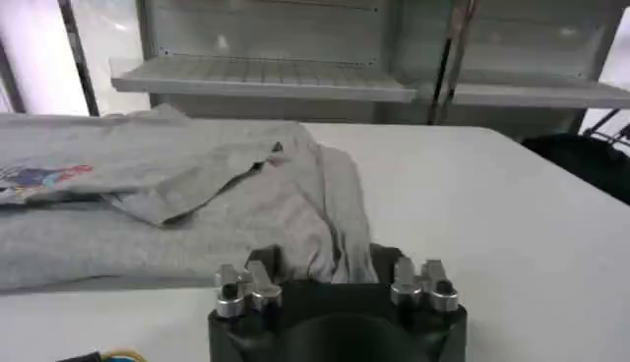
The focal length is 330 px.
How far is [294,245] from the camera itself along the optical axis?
216mm

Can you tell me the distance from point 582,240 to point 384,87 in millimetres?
867

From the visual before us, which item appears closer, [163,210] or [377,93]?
[163,210]

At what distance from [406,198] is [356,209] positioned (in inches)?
2.58

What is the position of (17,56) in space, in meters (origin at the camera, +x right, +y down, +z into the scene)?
(-1.309, -0.566, 1.405)

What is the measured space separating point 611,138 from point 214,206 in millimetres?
2063

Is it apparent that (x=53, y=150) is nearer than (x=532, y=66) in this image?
Yes

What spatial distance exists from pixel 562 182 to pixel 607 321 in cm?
21.9

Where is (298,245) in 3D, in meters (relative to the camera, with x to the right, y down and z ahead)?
(-0.013, 0.038, 0.216)

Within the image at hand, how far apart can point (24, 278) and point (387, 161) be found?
33.2 cm

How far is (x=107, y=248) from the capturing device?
0.214 m

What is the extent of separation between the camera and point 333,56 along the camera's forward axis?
1.311 m

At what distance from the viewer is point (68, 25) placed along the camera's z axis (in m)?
0.746

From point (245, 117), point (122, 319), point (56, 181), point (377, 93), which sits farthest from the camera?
point (245, 117)

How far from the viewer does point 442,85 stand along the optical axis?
92.7cm

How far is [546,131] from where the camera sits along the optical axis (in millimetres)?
1529

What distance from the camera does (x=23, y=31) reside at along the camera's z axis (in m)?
1.363

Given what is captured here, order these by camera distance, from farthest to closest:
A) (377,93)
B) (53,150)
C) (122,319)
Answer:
(377,93) → (53,150) → (122,319)

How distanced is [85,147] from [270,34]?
3.392 ft

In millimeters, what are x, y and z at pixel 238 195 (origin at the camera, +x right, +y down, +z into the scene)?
(-69, 7, 280)

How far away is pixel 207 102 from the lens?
131.7 cm

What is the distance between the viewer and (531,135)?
1.527m

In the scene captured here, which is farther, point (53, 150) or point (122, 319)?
point (53, 150)
